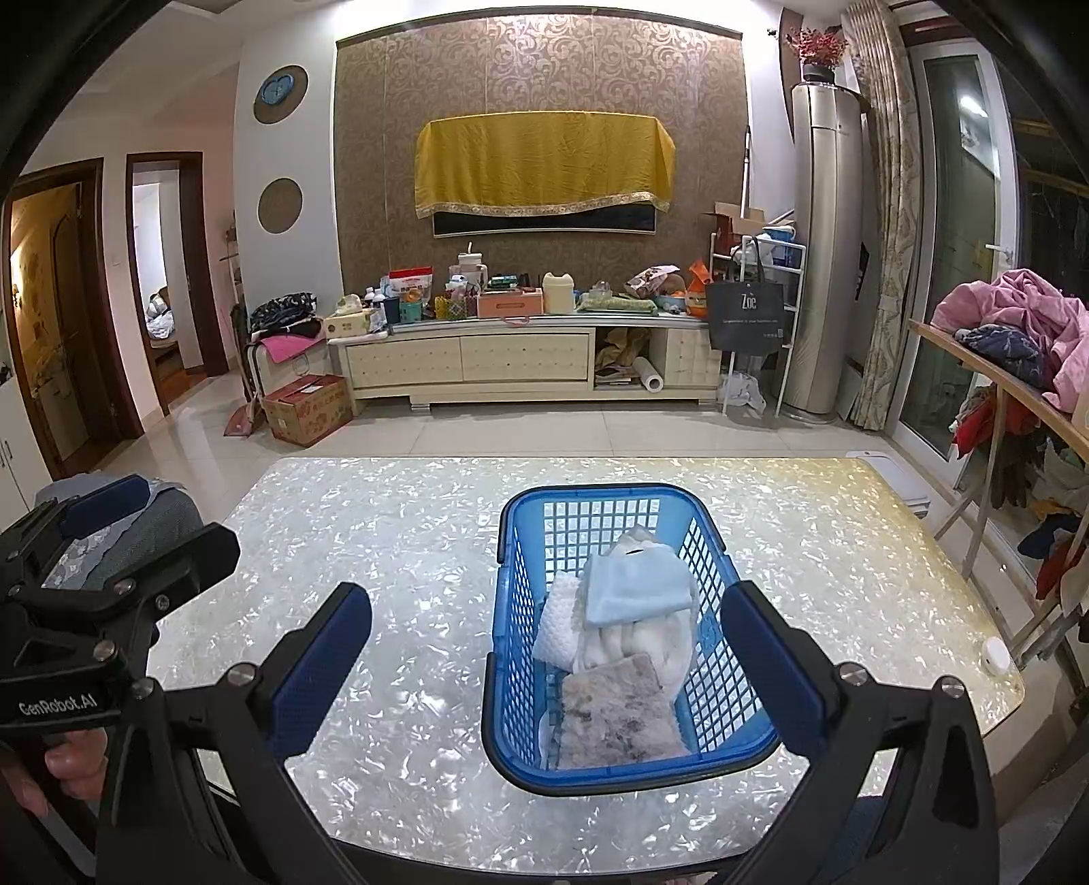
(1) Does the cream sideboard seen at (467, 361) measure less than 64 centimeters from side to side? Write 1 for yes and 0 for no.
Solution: 1
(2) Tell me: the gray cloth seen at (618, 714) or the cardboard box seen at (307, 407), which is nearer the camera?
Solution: the gray cloth
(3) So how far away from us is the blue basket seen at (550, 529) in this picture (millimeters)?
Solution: around 383 millimeters
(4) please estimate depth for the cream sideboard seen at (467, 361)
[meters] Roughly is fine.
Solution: around 1.67 meters
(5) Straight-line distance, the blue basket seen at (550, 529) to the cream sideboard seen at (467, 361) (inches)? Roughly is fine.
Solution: around 56 inches
